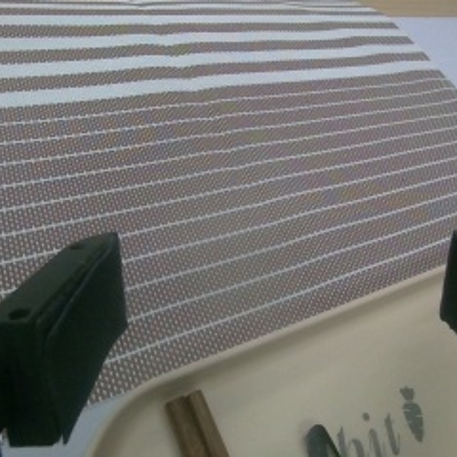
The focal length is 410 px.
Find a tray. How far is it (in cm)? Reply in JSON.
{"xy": [317, 379], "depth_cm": 16.4}
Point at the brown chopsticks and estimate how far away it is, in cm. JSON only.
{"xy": [195, 427], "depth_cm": 13.8}
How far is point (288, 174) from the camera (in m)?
0.229
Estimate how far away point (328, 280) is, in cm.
19.5
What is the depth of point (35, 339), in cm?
6.2
